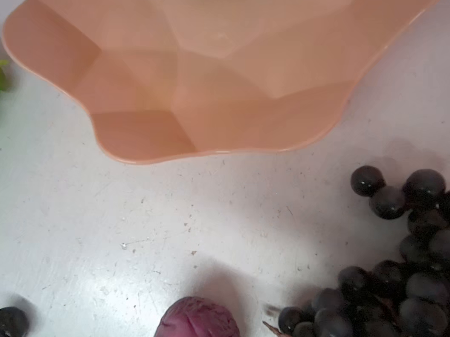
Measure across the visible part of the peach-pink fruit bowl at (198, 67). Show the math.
Physical size ≈ 21.1 cm
Edges: (7, 50), (384, 50)
Size in pixels = 384 - 7 = 377 px
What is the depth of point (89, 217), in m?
0.23
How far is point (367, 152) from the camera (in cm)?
19.1
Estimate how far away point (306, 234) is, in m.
0.20
